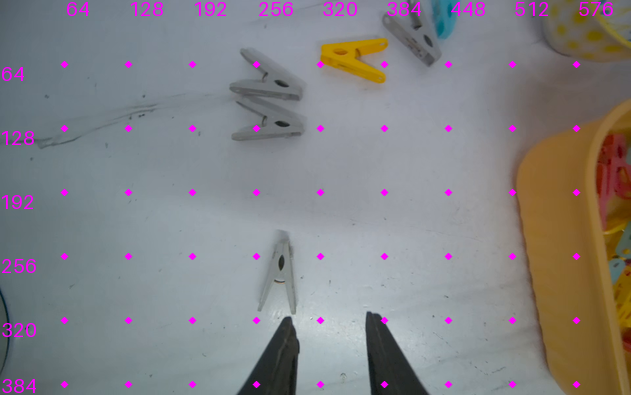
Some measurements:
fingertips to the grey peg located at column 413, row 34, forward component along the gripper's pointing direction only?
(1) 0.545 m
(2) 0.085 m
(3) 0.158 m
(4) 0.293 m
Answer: (3) 0.158 m
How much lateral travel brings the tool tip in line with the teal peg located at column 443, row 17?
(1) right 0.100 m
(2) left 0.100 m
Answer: (1) right 0.100 m
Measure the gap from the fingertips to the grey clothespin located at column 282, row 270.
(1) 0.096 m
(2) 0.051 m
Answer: (1) 0.096 m
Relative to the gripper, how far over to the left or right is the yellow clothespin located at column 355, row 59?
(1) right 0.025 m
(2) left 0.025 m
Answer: (1) right 0.025 m
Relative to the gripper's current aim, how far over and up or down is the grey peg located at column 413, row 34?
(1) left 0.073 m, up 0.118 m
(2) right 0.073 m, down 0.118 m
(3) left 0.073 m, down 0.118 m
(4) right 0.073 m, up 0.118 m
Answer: (4) right 0.073 m, up 0.118 m
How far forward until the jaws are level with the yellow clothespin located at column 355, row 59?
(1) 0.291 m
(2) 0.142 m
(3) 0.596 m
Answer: (2) 0.142 m
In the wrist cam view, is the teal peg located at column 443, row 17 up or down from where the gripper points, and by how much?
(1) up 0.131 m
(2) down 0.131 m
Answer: (1) up 0.131 m
